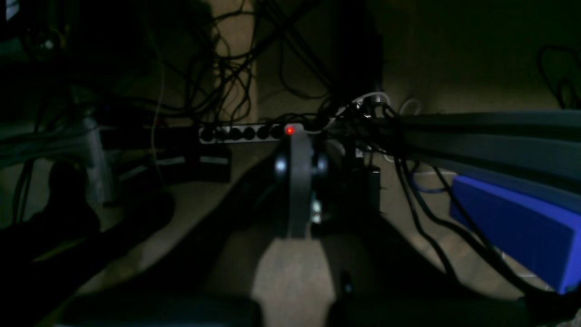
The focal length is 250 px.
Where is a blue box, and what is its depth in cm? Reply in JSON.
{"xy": [513, 227], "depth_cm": 16.5}
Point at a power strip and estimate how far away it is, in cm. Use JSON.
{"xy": [245, 133], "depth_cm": 70.2}
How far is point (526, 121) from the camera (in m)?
0.17
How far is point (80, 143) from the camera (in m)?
0.67
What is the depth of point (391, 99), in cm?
80.5
